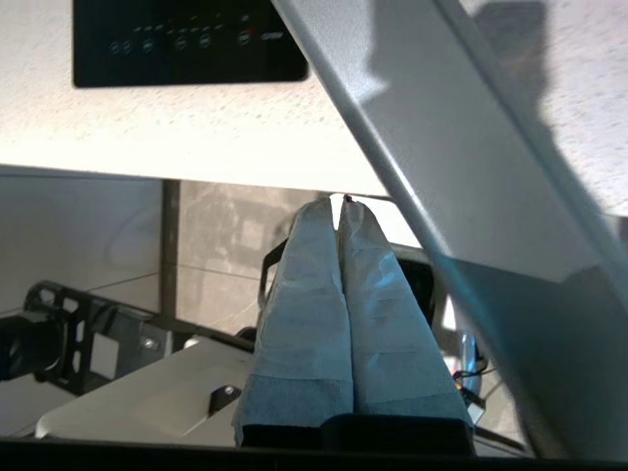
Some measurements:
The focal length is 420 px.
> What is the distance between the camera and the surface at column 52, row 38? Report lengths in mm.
Around 502 millimetres.
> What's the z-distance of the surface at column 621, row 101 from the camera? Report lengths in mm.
Around 311 millimetres.
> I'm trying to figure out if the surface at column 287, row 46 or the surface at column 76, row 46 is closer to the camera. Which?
The surface at column 287, row 46.
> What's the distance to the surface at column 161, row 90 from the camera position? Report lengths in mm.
Around 453 millimetres.
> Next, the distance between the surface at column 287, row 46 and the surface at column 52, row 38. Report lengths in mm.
Around 329 millimetres.
